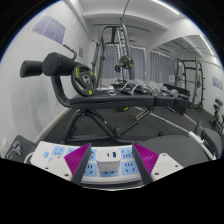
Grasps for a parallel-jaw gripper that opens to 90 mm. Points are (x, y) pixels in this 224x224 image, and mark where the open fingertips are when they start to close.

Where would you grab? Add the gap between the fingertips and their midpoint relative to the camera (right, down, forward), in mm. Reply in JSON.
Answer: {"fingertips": [[88, 165], [128, 162]], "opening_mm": 82, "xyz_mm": [-7, 104, 149]}

